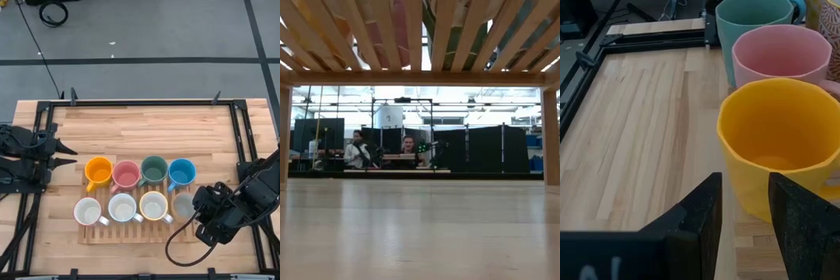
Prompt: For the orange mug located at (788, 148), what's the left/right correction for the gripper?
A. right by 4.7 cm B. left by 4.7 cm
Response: A

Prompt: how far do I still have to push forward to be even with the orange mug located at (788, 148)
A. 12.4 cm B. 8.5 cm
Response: A

